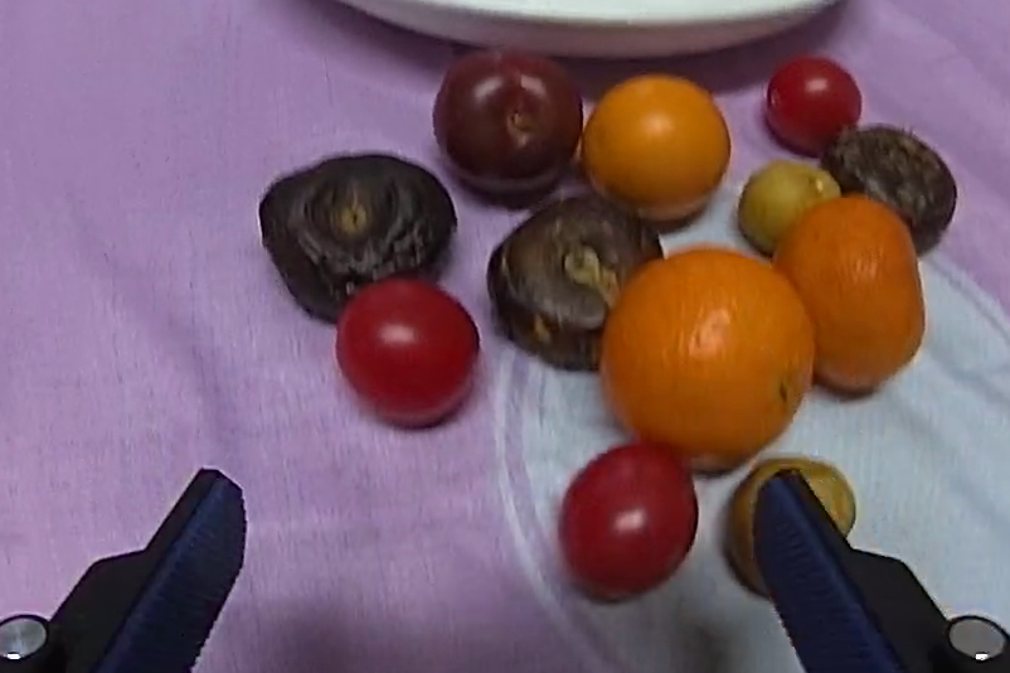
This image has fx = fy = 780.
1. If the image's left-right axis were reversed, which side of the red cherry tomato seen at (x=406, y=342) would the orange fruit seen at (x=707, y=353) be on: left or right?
left
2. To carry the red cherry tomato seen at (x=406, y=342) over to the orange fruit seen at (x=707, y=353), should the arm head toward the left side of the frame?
no
